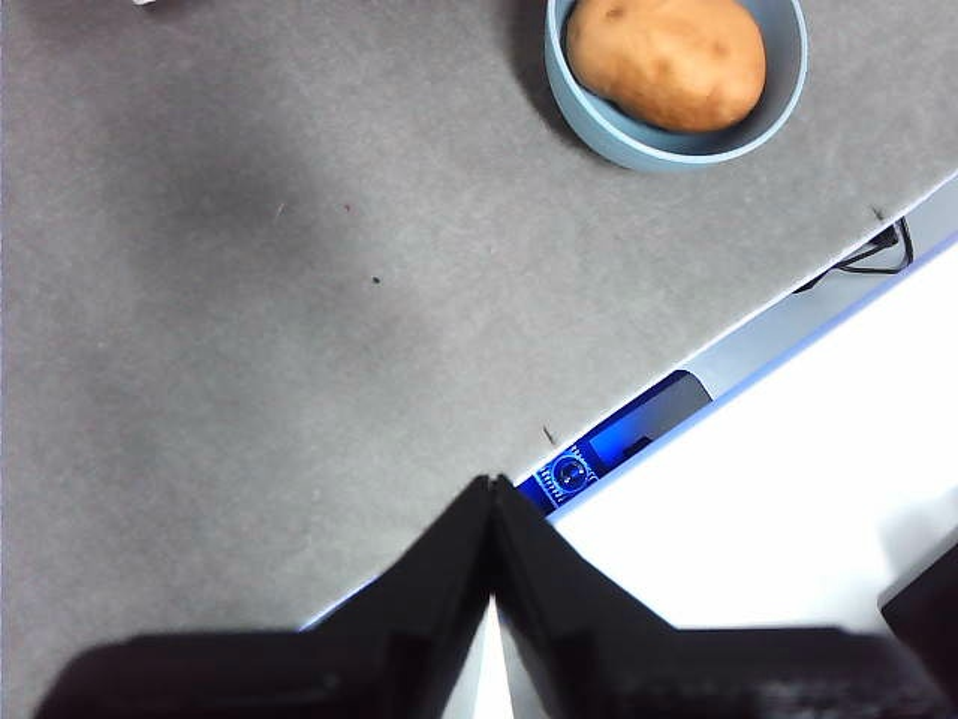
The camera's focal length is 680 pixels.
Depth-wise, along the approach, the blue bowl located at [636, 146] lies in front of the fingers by 0.197 m.
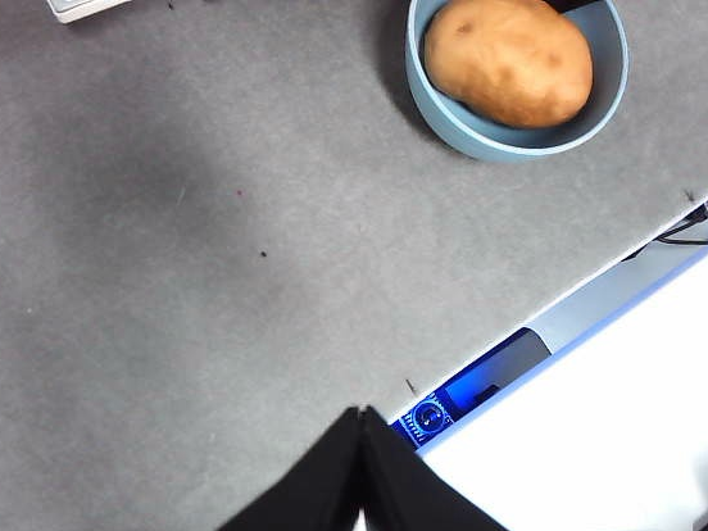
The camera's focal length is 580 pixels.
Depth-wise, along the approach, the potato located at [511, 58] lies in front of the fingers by 0.220 m.
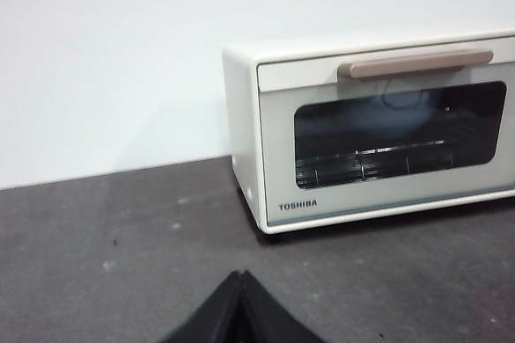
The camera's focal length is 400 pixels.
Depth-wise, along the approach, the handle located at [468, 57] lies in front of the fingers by 0.268 m.
